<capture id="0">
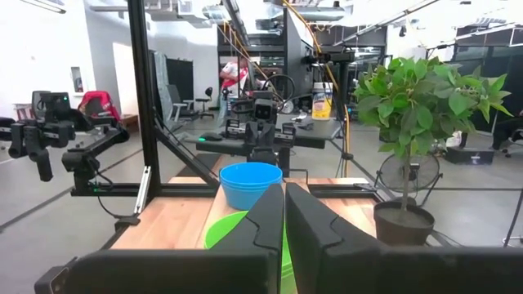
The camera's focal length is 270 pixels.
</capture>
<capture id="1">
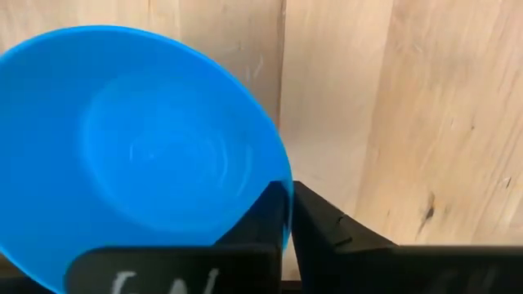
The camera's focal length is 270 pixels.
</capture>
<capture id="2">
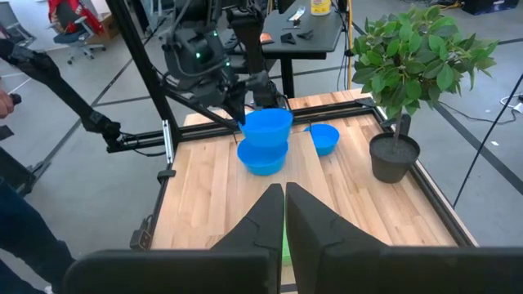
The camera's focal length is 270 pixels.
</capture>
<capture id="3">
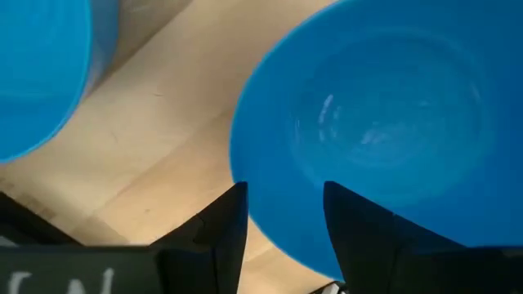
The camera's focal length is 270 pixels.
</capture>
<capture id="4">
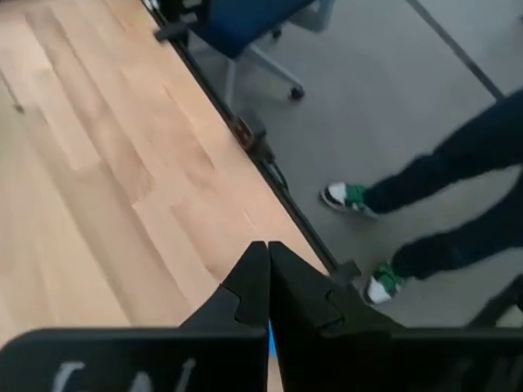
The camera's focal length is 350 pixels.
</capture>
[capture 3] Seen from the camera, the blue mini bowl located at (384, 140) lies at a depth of 0.14 m.
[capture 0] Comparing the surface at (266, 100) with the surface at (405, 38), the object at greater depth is the surface at (405, 38).
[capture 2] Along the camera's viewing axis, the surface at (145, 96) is 3.09 m out.
